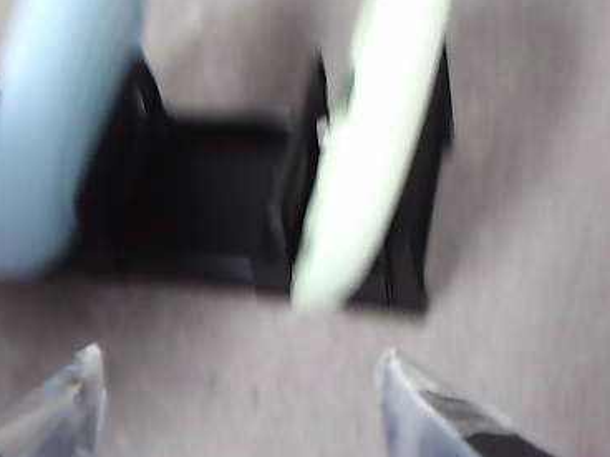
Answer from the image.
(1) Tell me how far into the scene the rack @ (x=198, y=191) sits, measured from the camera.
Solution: ~18.2 inches
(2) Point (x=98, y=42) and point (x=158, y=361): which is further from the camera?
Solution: Point (x=158, y=361)
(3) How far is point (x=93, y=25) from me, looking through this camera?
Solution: ~12.5 inches
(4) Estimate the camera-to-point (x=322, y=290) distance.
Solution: ~12.2 inches
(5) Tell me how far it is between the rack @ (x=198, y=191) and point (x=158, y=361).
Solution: ~4.4 inches
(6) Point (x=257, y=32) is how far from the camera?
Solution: ~21.0 inches
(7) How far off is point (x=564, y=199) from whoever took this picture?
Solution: ~16.2 inches
